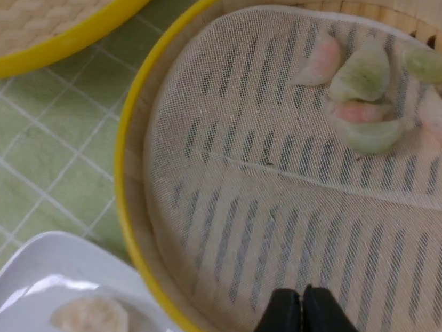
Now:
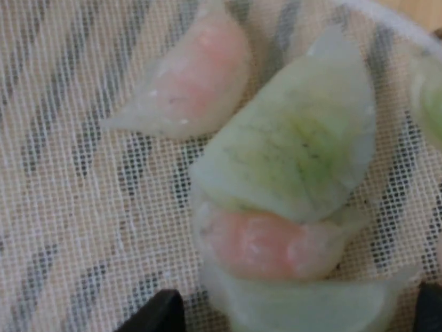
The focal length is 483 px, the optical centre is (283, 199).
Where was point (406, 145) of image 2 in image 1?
[403, 78]
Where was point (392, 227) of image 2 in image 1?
[401, 109]
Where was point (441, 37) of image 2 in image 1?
[413, 36]
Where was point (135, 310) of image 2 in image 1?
[309, 144]
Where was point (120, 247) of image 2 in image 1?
[298, 127]
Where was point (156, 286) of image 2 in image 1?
[313, 140]
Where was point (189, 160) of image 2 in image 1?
[319, 94]
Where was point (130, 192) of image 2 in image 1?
[299, 108]
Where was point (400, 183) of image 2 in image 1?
[402, 93]
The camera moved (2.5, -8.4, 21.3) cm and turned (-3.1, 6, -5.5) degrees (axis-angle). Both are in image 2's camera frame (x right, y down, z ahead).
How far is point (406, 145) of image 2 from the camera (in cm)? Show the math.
Same point in image 1: (403, 78)
Lens distortion: small
Corrected for the turn = (403, 78) rotated by (3.1, -6, 5.5) degrees = (364, 62)
Disparity in y = 62 - 145 = -83 px
Pixels from centre = 62 - 199 = -137 px
Depth = (focal length × move down - pixels from centre × move ahead) / disparity = (483 × (-8.4) - (-137) × 21.3) / (-83) = (-4057.2 - (-2918.1)) / (-83) = -1139.1 / (-83) = 13.7 cm
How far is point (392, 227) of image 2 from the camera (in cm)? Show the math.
Same point in image 1: (401, 109)
Lens distortion: small
Corrected for the turn = (401, 109) rotated by (3.1, -6, 5.5) degrees = (359, 93)
Disparity in y = 93 - 227 = -134 px
Pixels from centre = 93 - 199 = -106 px
Depth = (focal length × move down - pixels from centre × move ahead) / disparity = (483 × (-8.4) - (-106) × 21.3) / (-134) = (-4057.2 - (-2257.8)) / (-134) = -1799.4 / (-134) = 13.4 cm
